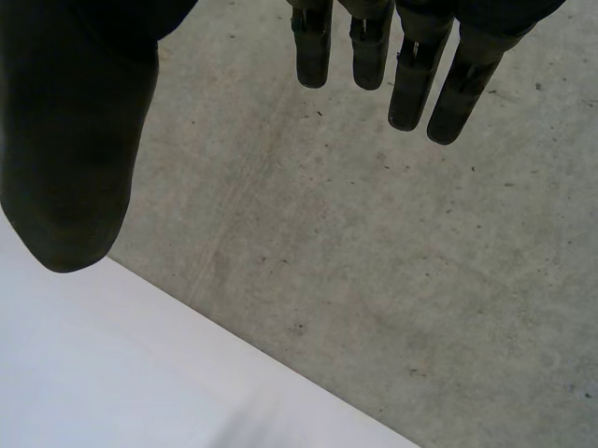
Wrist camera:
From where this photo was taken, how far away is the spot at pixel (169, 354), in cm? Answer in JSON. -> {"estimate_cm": 54.9}
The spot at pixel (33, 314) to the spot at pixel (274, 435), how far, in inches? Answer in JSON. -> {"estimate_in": 14.6}
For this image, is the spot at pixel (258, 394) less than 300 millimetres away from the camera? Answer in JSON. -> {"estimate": false}
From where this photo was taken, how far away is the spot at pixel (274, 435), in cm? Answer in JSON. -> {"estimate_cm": 49.4}
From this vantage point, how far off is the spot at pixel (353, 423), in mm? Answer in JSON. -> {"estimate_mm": 584}
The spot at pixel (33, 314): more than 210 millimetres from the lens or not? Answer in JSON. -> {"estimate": true}
